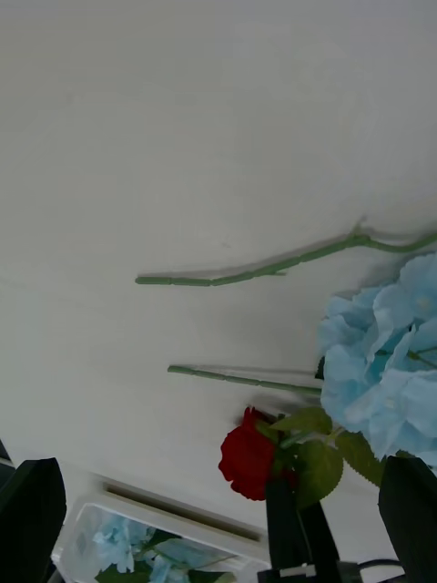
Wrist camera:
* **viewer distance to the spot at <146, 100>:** 0.195 m
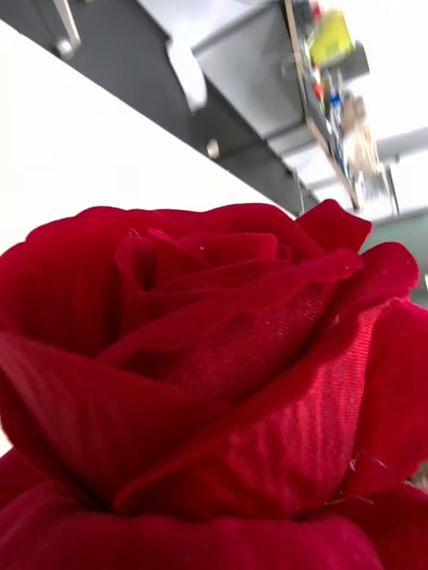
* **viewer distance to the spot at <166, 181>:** 0.473 m
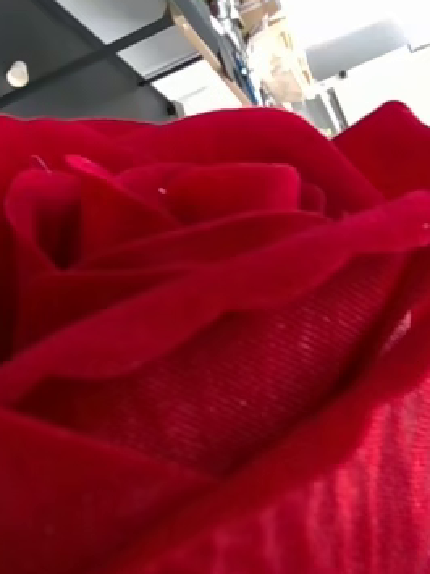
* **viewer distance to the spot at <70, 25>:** 2.769 m
